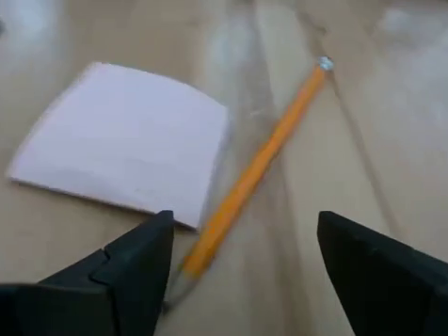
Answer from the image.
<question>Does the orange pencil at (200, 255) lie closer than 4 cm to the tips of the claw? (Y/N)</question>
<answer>Y</answer>
